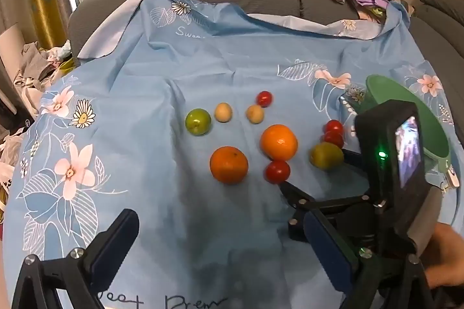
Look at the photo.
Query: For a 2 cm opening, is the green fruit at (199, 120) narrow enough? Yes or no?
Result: No
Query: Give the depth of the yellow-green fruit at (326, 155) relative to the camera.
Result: 21.8 cm
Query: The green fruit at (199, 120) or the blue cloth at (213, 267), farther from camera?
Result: The green fruit
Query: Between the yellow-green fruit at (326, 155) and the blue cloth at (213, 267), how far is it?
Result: 17.8 cm
